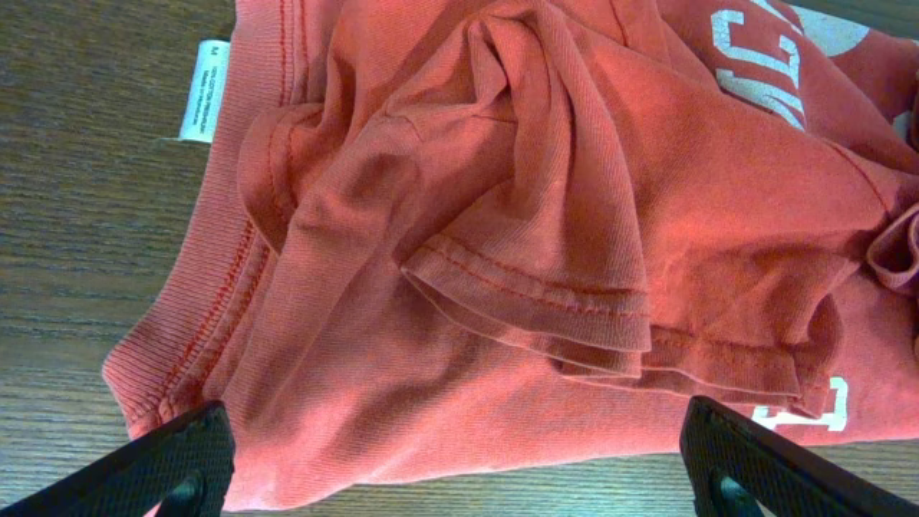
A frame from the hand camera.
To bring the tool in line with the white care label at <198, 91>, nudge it left.
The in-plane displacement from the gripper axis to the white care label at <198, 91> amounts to 83 mm left and 55 mm up.
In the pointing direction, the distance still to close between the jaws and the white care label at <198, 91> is 86 mm.
